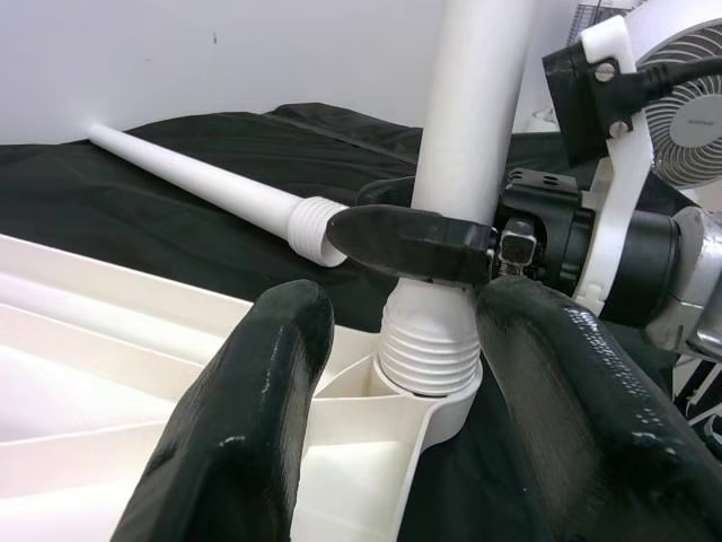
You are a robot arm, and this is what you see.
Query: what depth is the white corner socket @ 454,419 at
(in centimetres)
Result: 22.6 centimetres
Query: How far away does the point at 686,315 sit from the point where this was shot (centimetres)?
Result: 16.3 centimetres
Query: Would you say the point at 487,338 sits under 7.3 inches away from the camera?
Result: yep
